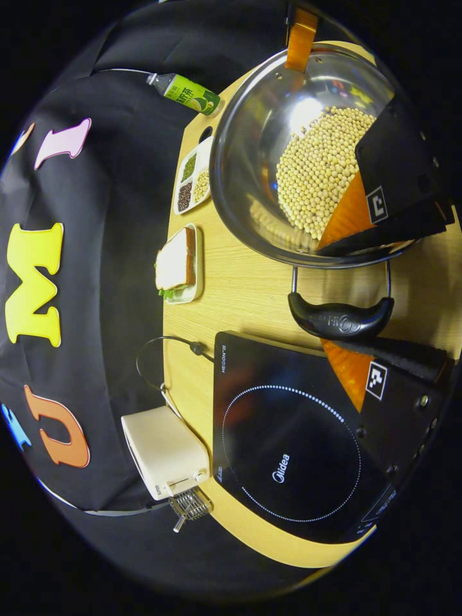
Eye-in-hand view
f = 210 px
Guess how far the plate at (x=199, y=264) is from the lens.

33.2 centimeters

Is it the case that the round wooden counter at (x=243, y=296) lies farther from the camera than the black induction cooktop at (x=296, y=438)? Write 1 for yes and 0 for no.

1

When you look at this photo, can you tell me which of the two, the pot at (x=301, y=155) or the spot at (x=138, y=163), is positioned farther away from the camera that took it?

the spot at (x=138, y=163)

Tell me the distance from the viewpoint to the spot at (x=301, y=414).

15.0 centimeters

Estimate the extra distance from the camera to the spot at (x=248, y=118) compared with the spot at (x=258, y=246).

2.3 centimeters

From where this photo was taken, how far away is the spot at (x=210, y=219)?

32.7 centimeters

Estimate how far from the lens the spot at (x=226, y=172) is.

18.1 centimeters

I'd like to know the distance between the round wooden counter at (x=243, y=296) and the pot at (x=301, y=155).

19.6 centimeters

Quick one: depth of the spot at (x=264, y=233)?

16.3 centimeters

